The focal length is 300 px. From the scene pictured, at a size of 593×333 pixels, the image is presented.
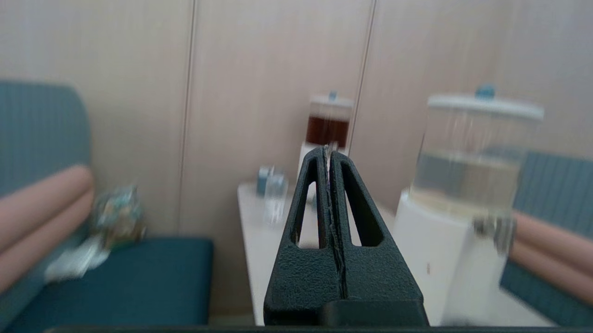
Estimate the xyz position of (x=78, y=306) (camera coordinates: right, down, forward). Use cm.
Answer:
(-70.0, 43.3, 95.7)

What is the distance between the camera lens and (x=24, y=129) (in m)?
0.893

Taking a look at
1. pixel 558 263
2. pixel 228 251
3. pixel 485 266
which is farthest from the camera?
pixel 228 251

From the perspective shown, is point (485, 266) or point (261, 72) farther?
point (261, 72)

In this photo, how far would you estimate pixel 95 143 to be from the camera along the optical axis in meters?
1.353

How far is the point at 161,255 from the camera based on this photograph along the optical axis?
1.333 metres

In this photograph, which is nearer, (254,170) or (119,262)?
(119,262)

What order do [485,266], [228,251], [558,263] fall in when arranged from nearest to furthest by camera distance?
[485,266] < [558,263] < [228,251]

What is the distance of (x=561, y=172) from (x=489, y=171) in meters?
1.085

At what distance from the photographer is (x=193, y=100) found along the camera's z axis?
1422 mm

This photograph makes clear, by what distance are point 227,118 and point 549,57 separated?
1.633 meters

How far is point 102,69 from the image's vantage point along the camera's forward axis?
1.284 meters

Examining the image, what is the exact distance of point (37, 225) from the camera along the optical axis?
876mm

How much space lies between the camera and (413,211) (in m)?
0.594

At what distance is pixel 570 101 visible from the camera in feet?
4.658

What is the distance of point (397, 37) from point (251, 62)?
792 millimetres

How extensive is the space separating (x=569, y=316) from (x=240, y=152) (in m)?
1.546

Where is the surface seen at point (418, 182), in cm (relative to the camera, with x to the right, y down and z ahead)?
(24.0, 2.5, 61.0)

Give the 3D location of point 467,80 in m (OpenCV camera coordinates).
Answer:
(1.006, -0.535, 1.809)

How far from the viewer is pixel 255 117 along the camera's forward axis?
5.004ft

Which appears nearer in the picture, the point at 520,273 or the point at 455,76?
the point at 520,273

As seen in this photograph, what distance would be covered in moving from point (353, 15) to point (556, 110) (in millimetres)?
1091

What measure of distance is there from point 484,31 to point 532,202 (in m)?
1.022
